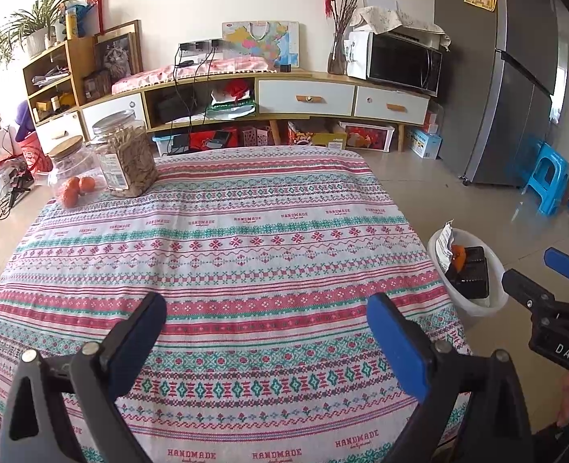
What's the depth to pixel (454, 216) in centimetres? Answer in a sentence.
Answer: As far as I can tell, pixel (454, 216) is 93.3 centimeters from the camera.
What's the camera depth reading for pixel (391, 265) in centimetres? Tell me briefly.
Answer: The distance from the camera to pixel (391, 265) is 31.2 centimeters.
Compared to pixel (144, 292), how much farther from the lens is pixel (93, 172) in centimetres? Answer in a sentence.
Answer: The depth of pixel (93, 172) exceeds that of pixel (144, 292) by 19.7 centimeters.
